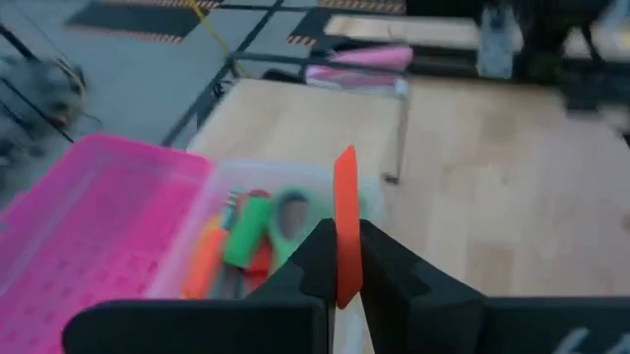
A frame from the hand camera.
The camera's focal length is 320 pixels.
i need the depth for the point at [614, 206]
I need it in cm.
Roughly 36.2 cm from the viewpoint.

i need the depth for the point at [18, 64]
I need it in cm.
Roughly 223.2 cm from the viewpoint.

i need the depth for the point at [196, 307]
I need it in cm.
Roughly 3.5 cm from the viewpoint.

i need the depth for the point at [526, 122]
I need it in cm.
Roughly 44.8 cm from the viewpoint.

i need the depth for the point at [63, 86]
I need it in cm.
Roughly 217.1 cm from the viewpoint.

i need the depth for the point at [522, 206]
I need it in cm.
Roughly 37.9 cm from the viewpoint.

